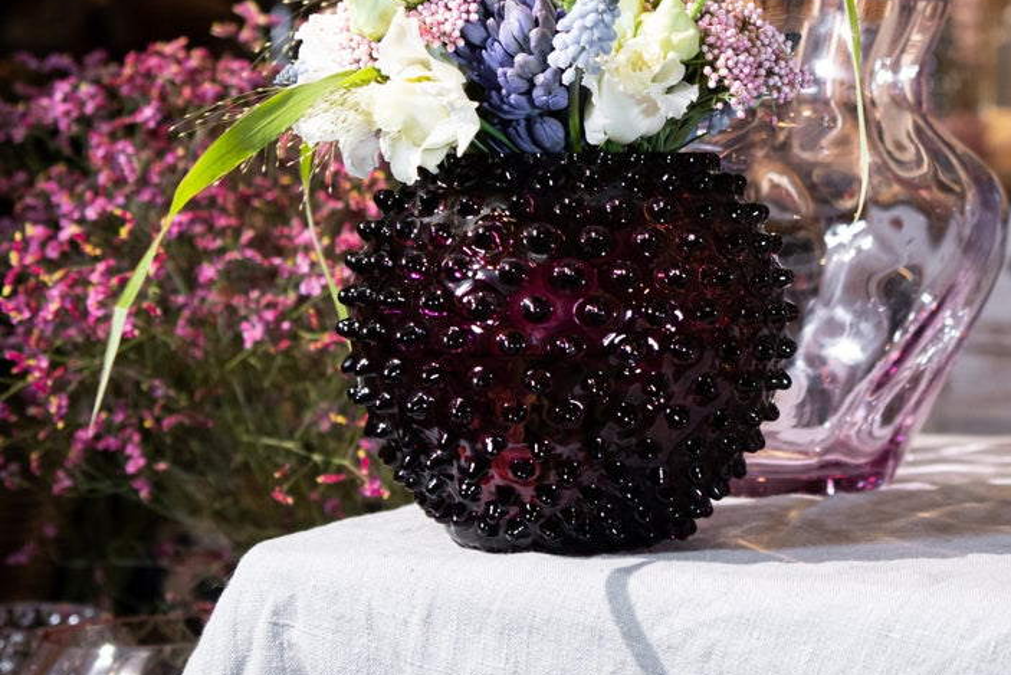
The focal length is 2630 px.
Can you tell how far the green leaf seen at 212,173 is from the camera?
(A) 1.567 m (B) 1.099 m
B
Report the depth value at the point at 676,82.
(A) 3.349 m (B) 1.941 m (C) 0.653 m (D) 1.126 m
D
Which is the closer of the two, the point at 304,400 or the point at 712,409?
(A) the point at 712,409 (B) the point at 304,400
A
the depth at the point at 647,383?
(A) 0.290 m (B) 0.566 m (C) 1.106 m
C
